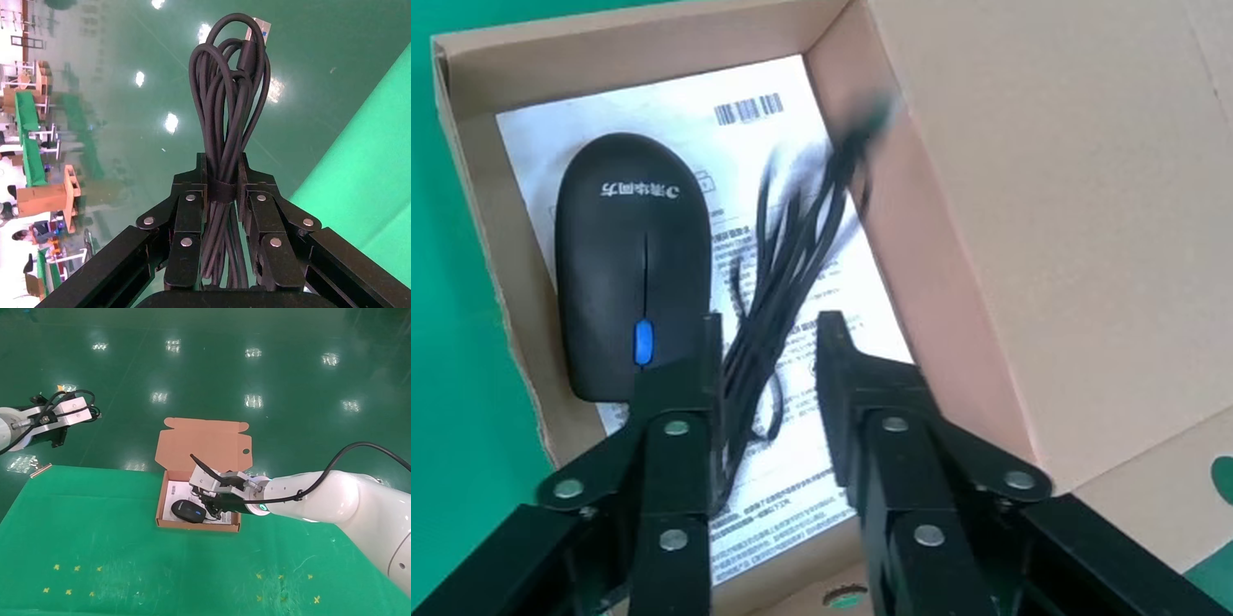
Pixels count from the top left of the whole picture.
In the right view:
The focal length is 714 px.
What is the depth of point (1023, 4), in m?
0.31
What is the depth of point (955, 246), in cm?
28.5
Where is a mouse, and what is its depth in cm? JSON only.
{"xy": [633, 264], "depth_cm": 26.3}
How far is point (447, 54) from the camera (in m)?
0.23
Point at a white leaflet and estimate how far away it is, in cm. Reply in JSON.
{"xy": [753, 128], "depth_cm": 31.8}
